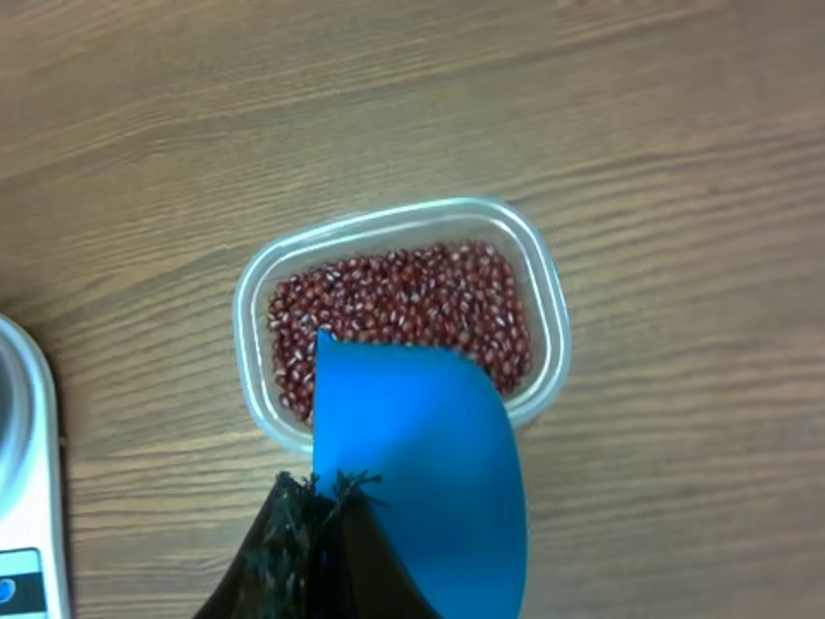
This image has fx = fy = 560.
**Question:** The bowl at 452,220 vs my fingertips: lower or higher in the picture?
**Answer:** higher

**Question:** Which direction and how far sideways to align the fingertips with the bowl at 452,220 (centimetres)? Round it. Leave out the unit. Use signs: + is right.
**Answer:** 6

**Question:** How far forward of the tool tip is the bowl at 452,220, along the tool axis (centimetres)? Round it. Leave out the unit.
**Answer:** 21

